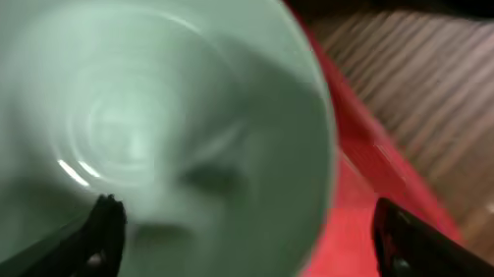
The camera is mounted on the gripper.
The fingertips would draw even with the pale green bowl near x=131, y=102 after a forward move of 1.4 in.
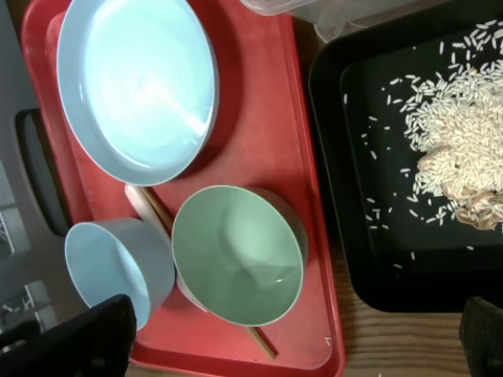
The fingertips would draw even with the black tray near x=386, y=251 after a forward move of 6.0 in.
